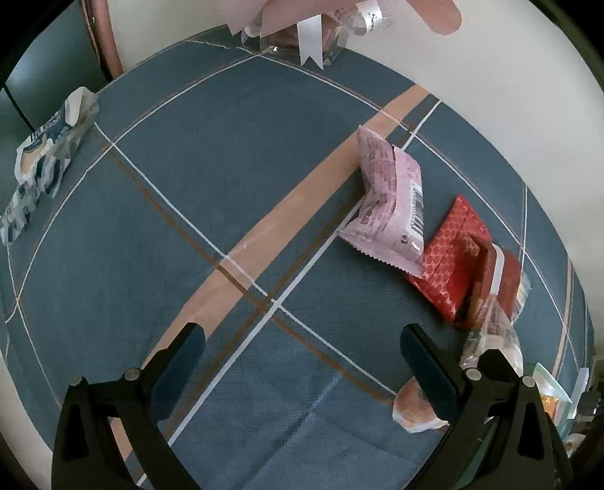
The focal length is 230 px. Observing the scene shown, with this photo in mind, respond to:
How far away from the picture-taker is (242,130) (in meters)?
0.18

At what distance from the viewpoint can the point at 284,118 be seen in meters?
0.18

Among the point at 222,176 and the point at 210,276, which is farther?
the point at 222,176

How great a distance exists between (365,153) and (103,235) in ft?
0.71

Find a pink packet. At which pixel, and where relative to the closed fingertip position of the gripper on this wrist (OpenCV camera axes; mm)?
[391, 209], offset (53, -63, -6)

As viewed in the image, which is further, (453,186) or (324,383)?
(453,186)

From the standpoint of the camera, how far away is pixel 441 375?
6.5cm

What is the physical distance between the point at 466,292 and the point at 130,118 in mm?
376

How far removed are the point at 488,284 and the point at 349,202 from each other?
12.6 cm

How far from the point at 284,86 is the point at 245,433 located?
31.3 cm

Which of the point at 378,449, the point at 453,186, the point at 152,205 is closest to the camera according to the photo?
the point at 378,449

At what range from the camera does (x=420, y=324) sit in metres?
0.15

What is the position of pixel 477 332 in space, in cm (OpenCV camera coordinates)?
(13.3, 5.5, 13.1)

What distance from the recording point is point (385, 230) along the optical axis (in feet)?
0.42

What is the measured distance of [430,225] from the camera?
17.1 cm

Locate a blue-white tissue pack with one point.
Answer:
(42, 151)

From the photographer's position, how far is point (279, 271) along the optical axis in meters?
0.15

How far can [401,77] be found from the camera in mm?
248

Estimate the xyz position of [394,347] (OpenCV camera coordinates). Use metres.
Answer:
(0.064, 0.060, 0.140)

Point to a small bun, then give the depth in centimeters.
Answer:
(413,413), 10.9 centimeters
